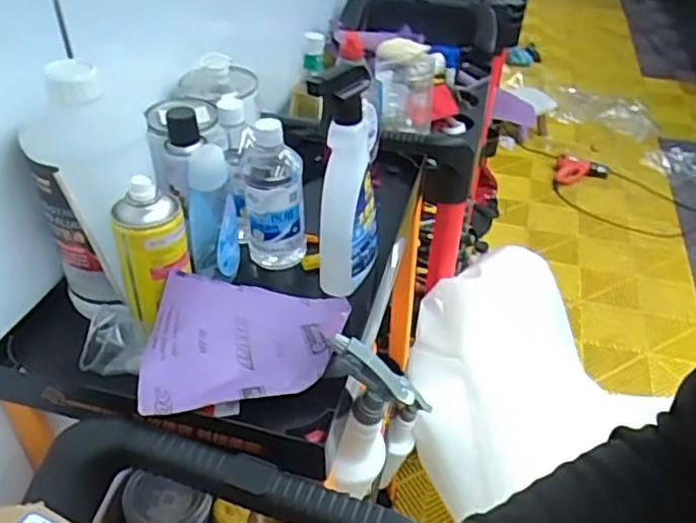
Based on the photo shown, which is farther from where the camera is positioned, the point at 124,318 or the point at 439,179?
the point at 439,179

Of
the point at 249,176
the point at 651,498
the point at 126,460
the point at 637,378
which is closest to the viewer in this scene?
the point at 651,498

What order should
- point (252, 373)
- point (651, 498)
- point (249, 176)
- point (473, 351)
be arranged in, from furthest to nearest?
point (473, 351) > point (249, 176) > point (252, 373) > point (651, 498)

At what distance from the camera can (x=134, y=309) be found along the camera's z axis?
1.970 feet

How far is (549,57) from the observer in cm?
260.9

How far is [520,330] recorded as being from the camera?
4.598 ft

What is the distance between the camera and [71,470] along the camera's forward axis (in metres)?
0.555

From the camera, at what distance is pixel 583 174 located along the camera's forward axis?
8.265 ft

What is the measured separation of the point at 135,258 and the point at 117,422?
0.148 meters

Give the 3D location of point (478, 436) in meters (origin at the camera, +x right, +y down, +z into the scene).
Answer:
(0.247, 0.331, 1.202)

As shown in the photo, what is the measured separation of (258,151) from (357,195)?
123 millimetres

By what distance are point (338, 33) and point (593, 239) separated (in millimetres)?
1469

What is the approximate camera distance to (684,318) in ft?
6.808

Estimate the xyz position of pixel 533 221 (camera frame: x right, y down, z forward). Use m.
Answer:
(0.688, -0.149, 2.341)

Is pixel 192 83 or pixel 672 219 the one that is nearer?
pixel 192 83

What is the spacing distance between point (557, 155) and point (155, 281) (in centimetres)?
225.9

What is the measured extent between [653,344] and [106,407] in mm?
1861

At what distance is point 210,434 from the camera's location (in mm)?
568

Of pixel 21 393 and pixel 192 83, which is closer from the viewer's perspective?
pixel 21 393

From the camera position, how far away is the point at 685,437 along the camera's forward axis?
34.5 centimetres

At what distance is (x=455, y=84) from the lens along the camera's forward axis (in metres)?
1.345

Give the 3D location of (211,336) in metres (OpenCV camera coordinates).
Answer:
(-0.134, 0.074, 0.623)

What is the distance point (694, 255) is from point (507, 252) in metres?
1.324
